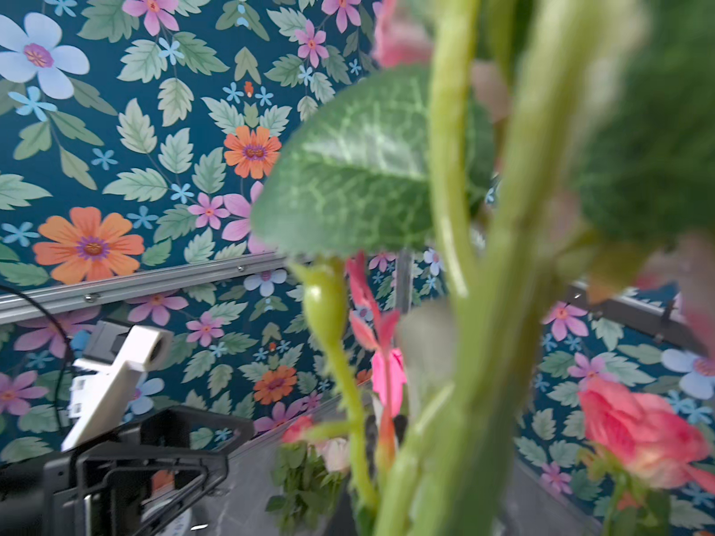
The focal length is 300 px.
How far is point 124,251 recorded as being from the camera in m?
0.507

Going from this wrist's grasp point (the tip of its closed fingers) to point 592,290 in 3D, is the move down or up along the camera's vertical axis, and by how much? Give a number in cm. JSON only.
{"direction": "up", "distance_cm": 4.4}

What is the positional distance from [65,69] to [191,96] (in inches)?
5.53

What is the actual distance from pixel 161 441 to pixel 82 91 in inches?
17.21

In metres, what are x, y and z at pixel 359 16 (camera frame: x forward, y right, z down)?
(0.600, 0.007, -0.477)

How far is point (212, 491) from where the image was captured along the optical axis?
7.3cm

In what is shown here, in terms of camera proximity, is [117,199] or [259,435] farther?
[259,435]

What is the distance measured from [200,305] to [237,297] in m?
0.066

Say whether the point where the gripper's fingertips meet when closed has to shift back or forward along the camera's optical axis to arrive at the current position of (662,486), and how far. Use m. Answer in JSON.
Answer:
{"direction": "forward", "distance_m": 0.098}

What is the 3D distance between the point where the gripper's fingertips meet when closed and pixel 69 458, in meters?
0.220

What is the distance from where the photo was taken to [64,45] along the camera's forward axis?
0.406m

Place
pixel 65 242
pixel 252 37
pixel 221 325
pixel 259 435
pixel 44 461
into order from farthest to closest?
pixel 259 435, pixel 221 325, pixel 252 37, pixel 65 242, pixel 44 461

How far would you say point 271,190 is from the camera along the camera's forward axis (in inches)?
2.69

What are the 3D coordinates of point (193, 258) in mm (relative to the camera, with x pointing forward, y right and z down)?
(566, -295, -17)

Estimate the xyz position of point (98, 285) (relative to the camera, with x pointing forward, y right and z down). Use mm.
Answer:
(481, -388, 23)

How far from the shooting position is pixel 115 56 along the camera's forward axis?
43.2cm

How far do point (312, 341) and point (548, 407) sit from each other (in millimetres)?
543

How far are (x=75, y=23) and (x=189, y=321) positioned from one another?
0.435 meters

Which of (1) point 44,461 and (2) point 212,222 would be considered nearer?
(1) point 44,461

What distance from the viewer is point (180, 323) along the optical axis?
1.944 feet

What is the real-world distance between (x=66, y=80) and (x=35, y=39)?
0.042 m

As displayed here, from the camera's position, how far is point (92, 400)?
240mm

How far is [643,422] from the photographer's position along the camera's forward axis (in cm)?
18.8

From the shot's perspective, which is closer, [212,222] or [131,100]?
[131,100]

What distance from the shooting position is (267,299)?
2.217ft

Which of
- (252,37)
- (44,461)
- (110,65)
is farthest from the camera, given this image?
(252,37)

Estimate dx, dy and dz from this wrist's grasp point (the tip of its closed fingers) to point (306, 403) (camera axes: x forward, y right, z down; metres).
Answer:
(0.733, -0.140, 0.292)
